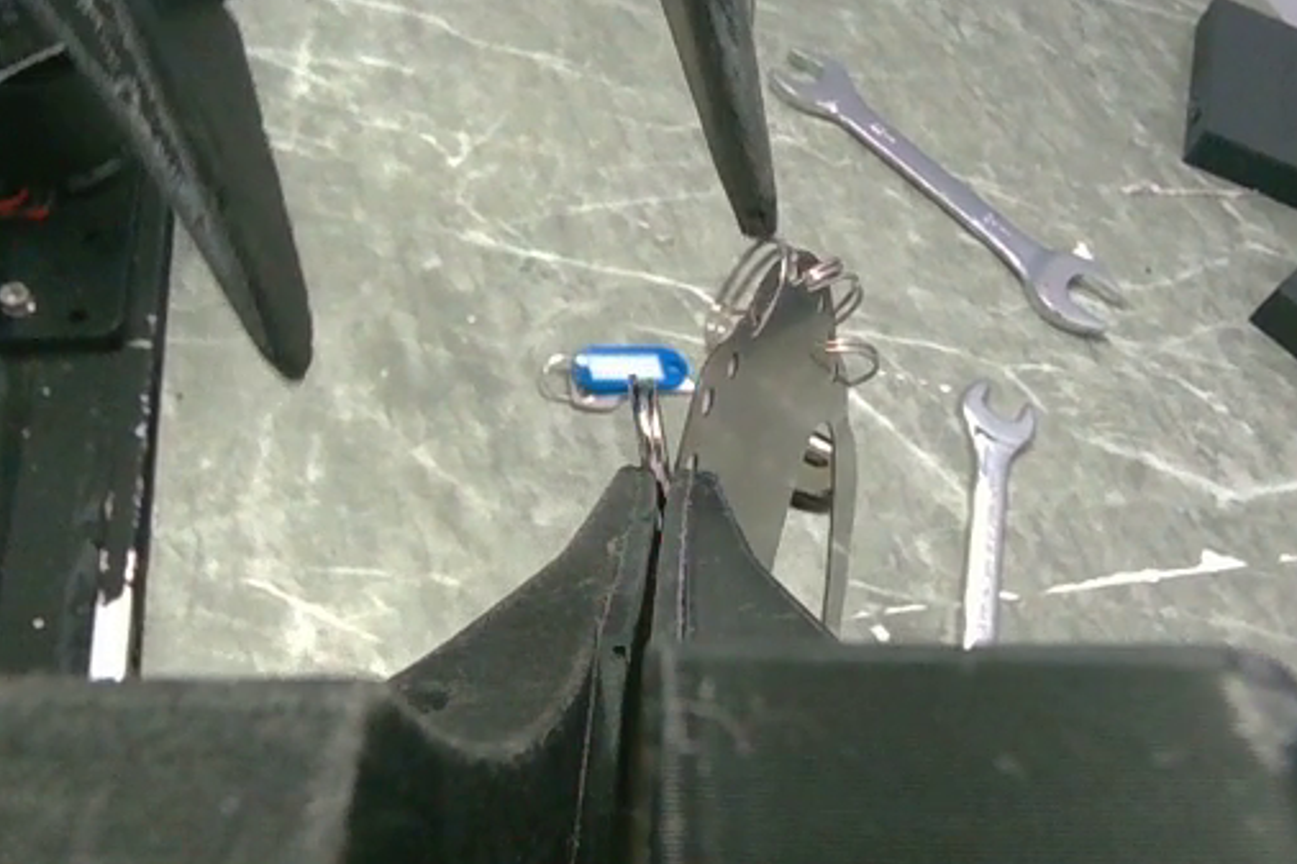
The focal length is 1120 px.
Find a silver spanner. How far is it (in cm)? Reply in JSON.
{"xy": [811, 88], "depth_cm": 60.4}
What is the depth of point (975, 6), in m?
0.700
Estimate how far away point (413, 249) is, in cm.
48.2
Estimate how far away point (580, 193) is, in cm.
52.5
